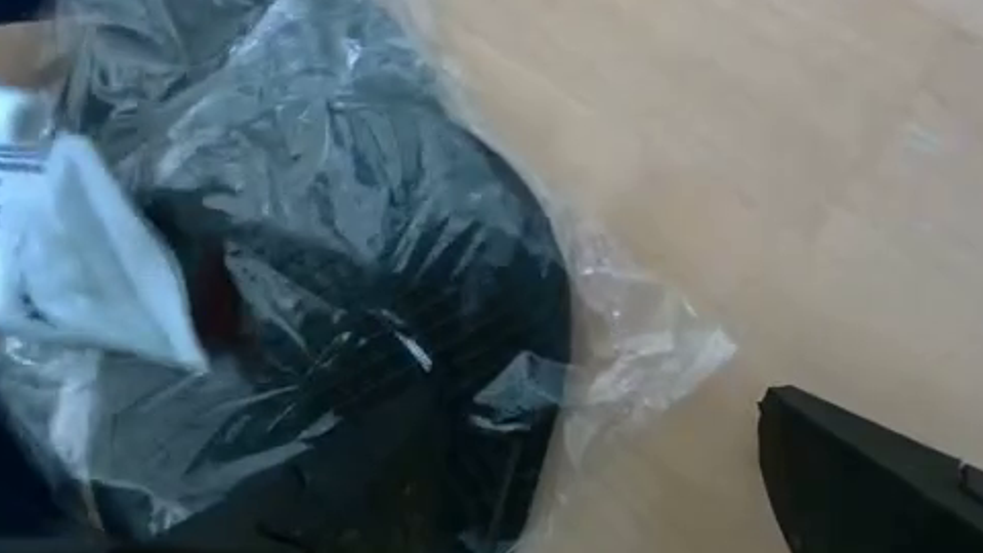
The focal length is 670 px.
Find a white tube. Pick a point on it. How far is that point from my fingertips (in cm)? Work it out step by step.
Where the fingertips would meet: pixel (599, 409), depth: about 10.9 cm
White tube: pixel (29, 230), depth: about 11.2 cm
Forward = object depth - fingertip depth = 11.2 - 10.9 = 0.3 cm
Right of the fingertips: about -9.7 cm
Down from the fingertips: about -3.0 cm
Total distance = sqrt(forward^2 + right^2 + down^2) = sqrt(0.3^2 + (-9.7)^2 + (-3.0)^2) = 10.2 cm
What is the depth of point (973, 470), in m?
0.07
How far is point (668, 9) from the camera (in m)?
0.12
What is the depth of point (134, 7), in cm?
12.9
